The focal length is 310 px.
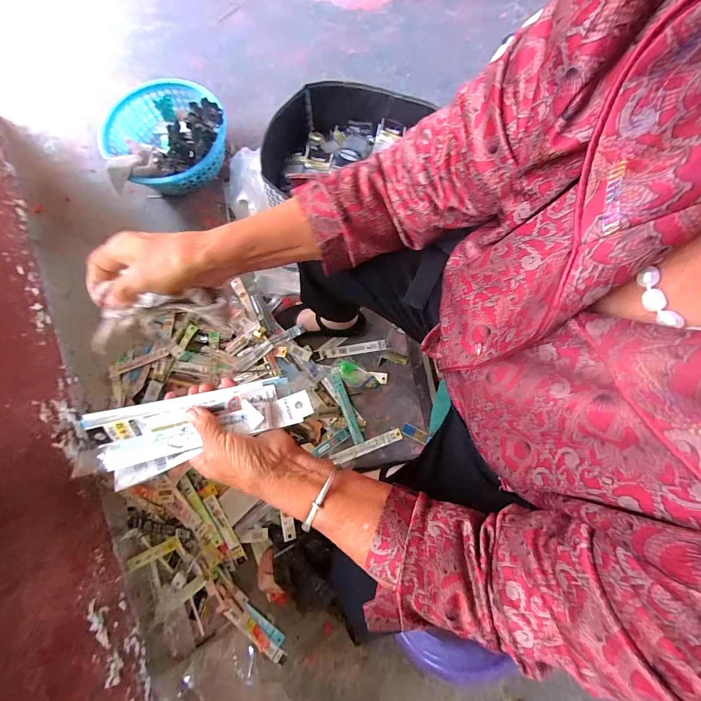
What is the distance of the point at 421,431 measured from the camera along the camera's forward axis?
0.74 meters

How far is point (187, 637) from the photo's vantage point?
684mm

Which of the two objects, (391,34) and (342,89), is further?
(391,34)

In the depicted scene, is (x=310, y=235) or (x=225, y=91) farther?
(x=225, y=91)

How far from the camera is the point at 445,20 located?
3.427ft

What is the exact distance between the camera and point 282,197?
2.336 ft

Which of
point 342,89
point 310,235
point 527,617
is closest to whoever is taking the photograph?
point 527,617

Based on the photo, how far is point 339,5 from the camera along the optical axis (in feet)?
3.65

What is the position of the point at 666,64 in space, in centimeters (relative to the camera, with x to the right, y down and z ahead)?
(11.5, -10.4, 11.3)

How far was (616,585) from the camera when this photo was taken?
0.16m

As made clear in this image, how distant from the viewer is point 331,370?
777 mm

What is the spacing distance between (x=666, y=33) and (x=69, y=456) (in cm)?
103.0

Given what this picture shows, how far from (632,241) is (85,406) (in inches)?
41.67

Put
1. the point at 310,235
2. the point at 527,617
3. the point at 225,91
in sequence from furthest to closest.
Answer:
the point at 225,91
the point at 310,235
the point at 527,617

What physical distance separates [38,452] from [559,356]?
94.3 cm

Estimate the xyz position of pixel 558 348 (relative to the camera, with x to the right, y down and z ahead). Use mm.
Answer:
(117, -1, 175)

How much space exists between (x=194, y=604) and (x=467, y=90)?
3.289 feet

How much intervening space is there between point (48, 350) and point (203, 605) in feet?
2.37

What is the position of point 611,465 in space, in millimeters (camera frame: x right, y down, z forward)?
(143, 63, 170)

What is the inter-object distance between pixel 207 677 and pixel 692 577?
894 mm

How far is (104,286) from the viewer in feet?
0.92

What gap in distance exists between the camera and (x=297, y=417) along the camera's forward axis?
30.5cm

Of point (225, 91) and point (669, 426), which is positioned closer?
point (669, 426)
